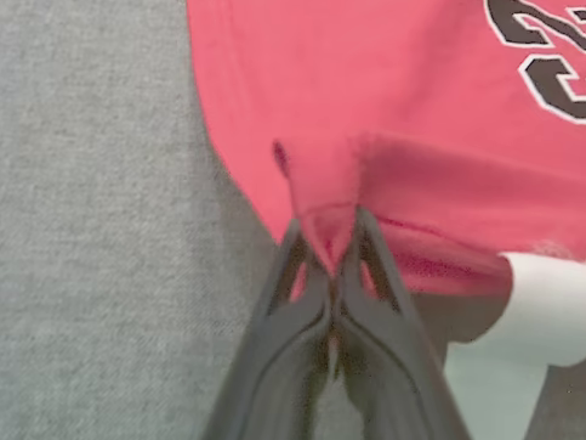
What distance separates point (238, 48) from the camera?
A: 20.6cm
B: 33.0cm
A

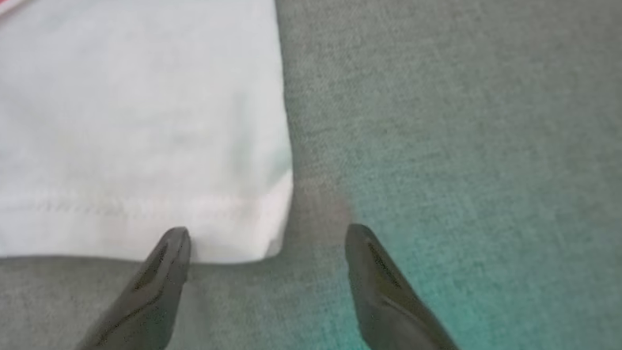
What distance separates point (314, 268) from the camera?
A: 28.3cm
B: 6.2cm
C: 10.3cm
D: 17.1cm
C

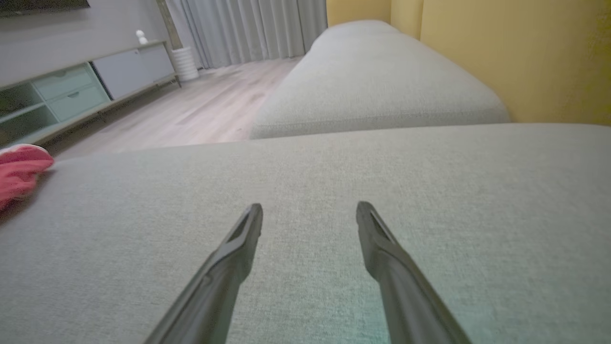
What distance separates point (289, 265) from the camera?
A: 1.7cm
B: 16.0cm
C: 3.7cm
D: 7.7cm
B

